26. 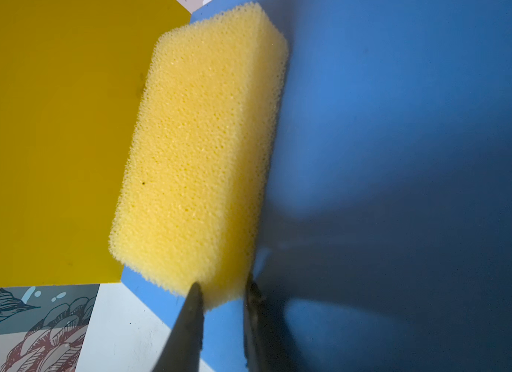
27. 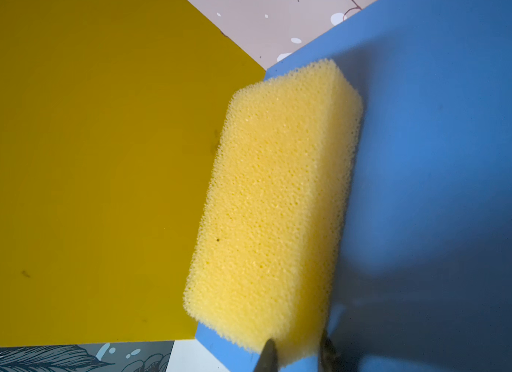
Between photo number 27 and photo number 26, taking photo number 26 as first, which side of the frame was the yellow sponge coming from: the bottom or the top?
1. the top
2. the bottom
1
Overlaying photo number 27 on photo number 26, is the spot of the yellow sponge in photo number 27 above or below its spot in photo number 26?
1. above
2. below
2
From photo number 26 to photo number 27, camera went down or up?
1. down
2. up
2
